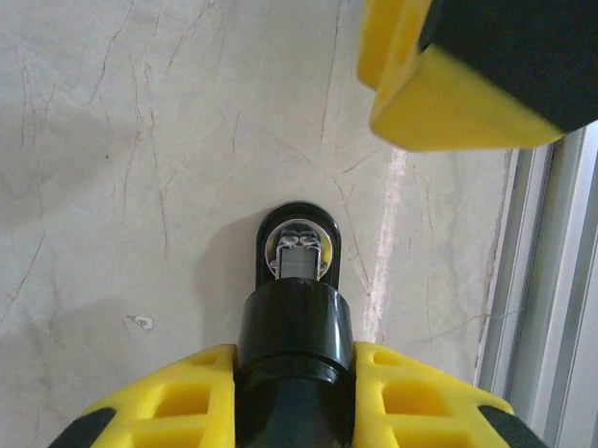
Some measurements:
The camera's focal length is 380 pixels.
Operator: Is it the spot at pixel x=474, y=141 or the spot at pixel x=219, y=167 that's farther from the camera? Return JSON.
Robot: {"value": "spot at pixel x=219, y=167"}
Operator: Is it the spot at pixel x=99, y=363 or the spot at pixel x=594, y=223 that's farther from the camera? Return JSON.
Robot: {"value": "spot at pixel x=594, y=223"}
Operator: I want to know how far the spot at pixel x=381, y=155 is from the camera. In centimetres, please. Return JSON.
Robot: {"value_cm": 17}
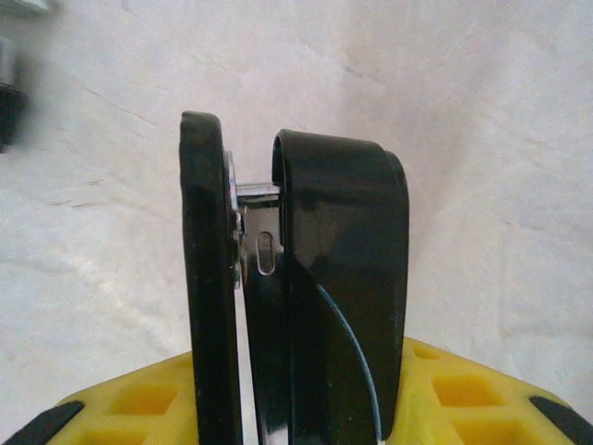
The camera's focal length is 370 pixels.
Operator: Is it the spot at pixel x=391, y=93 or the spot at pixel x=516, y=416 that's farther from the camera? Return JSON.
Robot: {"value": "spot at pixel x=391, y=93"}
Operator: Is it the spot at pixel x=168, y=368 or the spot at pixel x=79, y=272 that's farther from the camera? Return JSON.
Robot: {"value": "spot at pixel x=79, y=272"}
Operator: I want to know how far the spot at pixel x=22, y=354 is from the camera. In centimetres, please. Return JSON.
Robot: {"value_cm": 15}
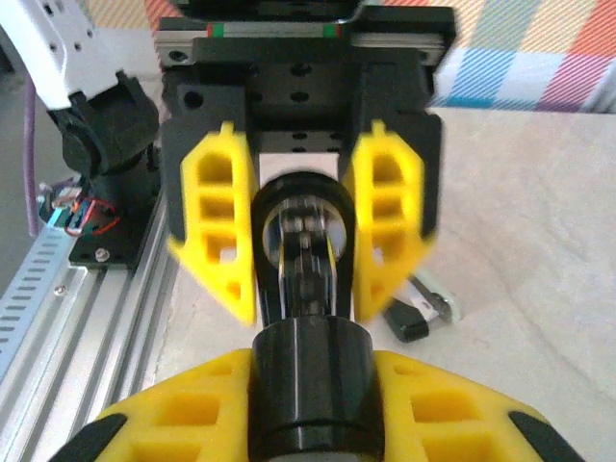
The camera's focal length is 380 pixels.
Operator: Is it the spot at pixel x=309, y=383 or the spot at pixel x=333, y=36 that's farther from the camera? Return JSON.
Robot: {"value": "spot at pixel x=333, y=36"}
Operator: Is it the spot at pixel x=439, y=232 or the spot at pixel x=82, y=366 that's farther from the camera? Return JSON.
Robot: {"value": "spot at pixel x=439, y=232"}
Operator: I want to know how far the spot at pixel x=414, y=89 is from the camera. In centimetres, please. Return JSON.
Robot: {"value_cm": 12}
